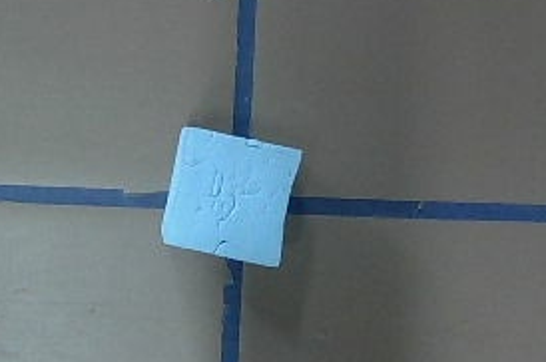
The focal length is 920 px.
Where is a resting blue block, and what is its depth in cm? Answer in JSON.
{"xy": [232, 181], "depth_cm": 46.1}
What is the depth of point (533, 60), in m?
0.508
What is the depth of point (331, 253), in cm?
51.8
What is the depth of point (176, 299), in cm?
52.2
